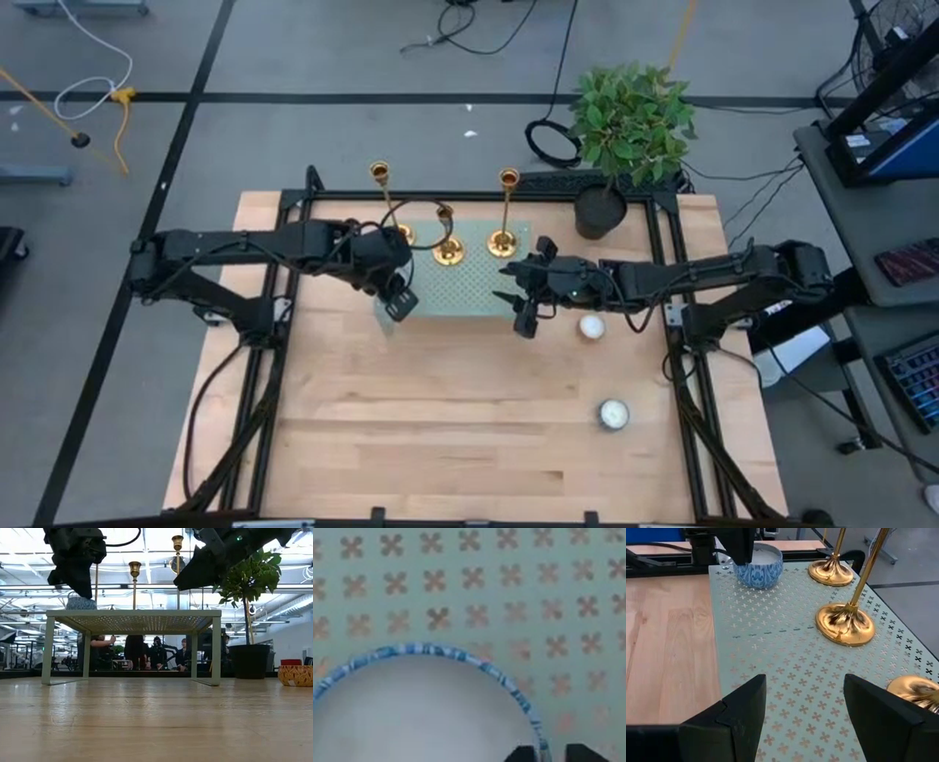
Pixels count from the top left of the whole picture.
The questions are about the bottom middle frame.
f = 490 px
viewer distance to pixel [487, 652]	141 millimetres
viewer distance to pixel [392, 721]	134 millimetres
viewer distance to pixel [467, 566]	144 millimetres
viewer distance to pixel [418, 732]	134 millimetres
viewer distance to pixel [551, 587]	145 millimetres
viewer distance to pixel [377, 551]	142 millimetres
